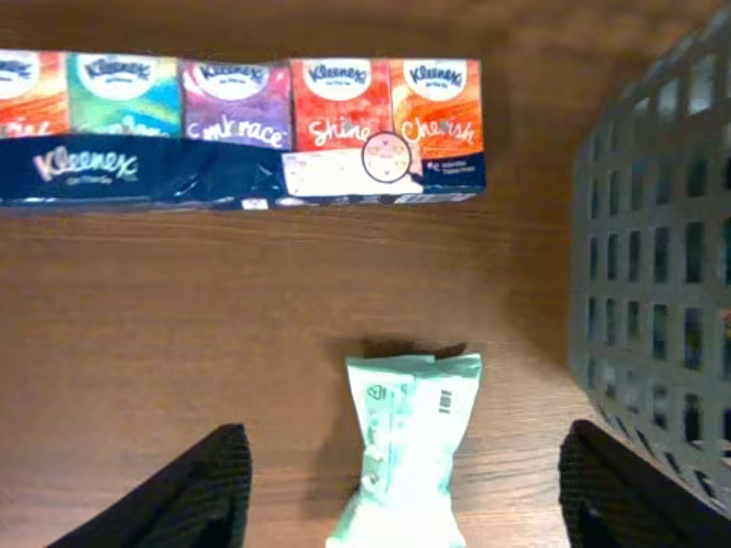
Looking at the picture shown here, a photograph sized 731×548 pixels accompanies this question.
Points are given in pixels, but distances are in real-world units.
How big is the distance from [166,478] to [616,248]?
0.250 m

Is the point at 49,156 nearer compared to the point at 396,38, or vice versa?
the point at 49,156

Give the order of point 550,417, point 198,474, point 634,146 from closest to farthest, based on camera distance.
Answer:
point 198,474, point 634,146, point 550,417

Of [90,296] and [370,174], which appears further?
[90,296]

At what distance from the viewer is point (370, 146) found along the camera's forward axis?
0.265 meters

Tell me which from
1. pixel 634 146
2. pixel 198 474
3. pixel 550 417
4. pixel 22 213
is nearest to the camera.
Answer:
pixel 198 474

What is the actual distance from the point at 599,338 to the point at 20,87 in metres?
0.326

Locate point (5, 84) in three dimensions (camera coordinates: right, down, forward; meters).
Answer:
(-0.170, -0.090, 0.251)

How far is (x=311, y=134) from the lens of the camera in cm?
26.2

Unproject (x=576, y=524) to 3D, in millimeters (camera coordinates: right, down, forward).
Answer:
(37, 44, 83)

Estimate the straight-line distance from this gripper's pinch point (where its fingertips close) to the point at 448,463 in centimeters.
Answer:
22.8

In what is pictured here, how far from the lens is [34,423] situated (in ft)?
1.000

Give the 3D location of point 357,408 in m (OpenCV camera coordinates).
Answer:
(-0.004, 0.082, 0.301)

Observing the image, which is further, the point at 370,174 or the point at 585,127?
the point at 585,127

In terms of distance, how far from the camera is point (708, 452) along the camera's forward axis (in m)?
0.177

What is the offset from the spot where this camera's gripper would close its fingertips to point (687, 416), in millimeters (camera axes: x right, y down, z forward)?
(125, 25, 97)

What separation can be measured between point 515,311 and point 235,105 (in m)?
0.215

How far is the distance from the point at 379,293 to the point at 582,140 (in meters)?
0.179

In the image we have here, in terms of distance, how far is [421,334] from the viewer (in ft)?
1.068

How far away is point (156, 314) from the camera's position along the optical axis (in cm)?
31.1

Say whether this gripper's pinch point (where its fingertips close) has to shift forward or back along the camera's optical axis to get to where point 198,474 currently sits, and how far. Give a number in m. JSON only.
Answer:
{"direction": "back", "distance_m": 0.020}

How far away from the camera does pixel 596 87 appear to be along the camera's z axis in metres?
0.336

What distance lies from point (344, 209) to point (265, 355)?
4.12 inches

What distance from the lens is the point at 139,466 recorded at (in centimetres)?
31.0

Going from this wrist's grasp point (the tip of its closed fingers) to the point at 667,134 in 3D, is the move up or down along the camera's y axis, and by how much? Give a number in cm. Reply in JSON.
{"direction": "up", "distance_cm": 9.8}

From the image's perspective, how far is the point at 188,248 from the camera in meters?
0.312

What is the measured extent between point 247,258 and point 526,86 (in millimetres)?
219
